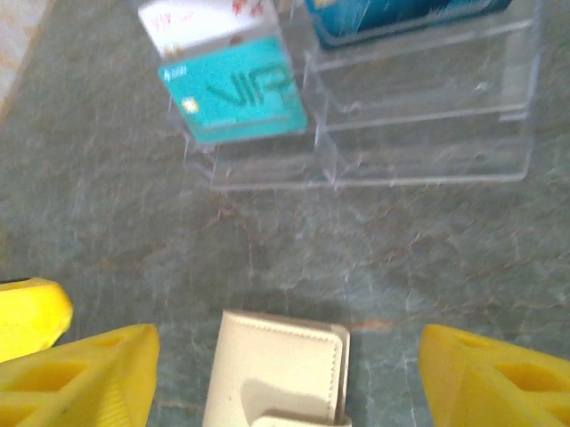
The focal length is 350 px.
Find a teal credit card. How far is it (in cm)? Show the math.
Position in the image: (234, 93)
Opposite edges: (219, 51), (245, 138)
Apparent span = √((245 − 219)² + (138 − 51)²) = 91 px
Physical span ≈ 5.3 cm
Depth = focal length × physical span ÷ apparent span = 350 × 5.3 ÷ 91 = 20.4 cm
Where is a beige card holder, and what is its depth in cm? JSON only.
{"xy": [280, 369], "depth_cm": 17.0}
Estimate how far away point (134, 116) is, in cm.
33.8
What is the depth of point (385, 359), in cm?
17.1
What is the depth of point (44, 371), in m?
0.070
